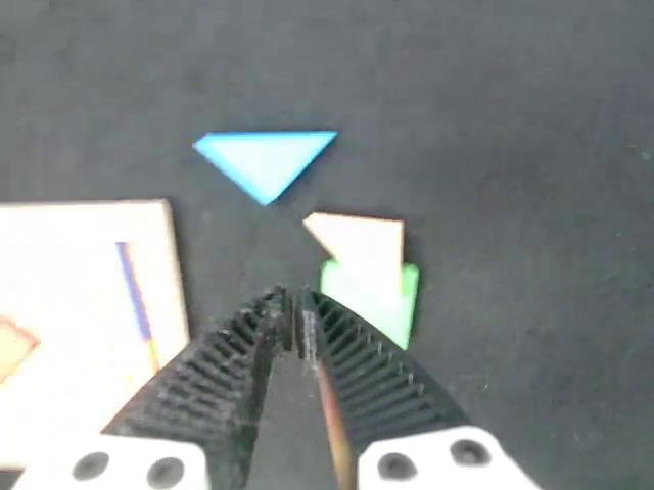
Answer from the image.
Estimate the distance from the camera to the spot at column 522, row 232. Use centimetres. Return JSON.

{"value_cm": 18.3}

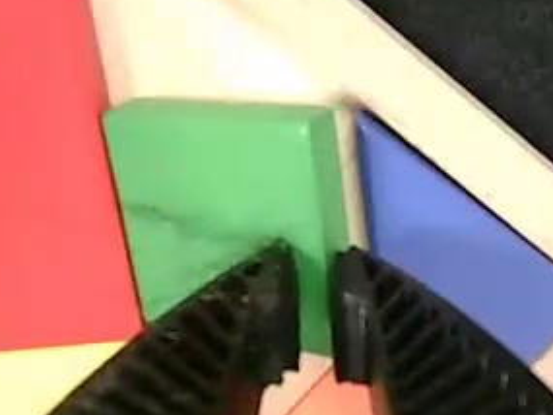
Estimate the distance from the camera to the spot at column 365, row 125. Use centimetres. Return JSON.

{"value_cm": 13.2}

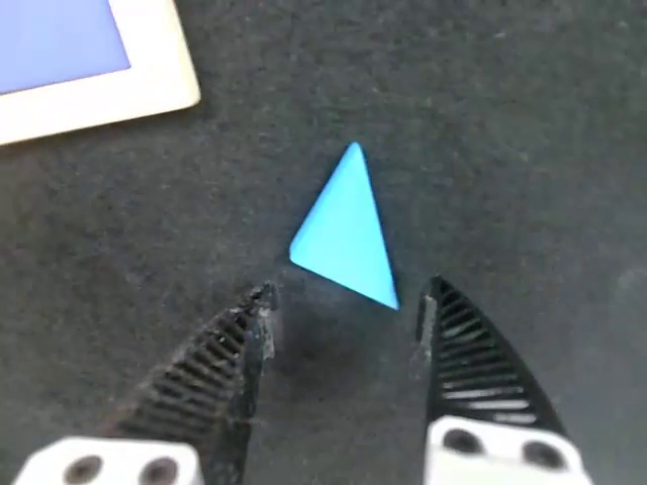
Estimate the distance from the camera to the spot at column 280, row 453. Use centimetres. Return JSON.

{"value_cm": 17.4}

